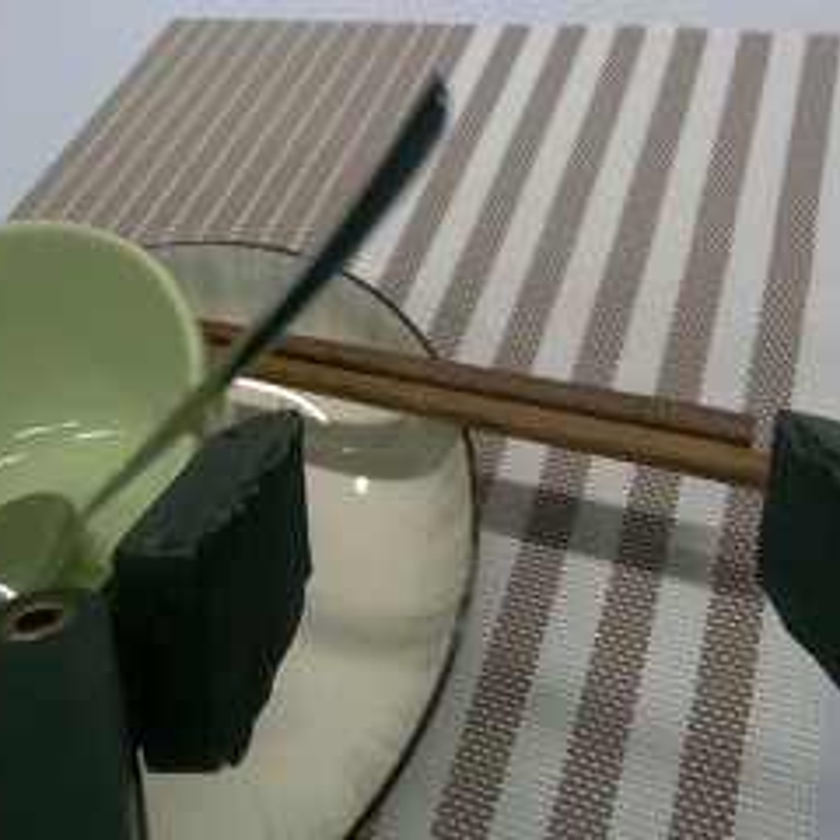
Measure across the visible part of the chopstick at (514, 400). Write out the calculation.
Actual size ≈ 1.3 cm
Edge pixels: (508, 432), (520, 374)
Size in pixels = sqrt((520 - 508)^2 + (432 - 374)^2) = 59 px
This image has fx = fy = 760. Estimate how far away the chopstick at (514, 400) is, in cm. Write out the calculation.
Distance from the camera = focal length * actual size / size in pixels = 760 * 1.3 / 59 = 16.7 cm
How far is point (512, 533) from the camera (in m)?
0.188
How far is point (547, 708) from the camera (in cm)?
16.5
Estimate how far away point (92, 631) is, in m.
0.063
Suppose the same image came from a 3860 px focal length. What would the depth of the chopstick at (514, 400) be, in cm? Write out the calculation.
Distance from the camera = focal length * actual size / size in pixels = 3860 * 1.3 / 59 = 85.1 cm
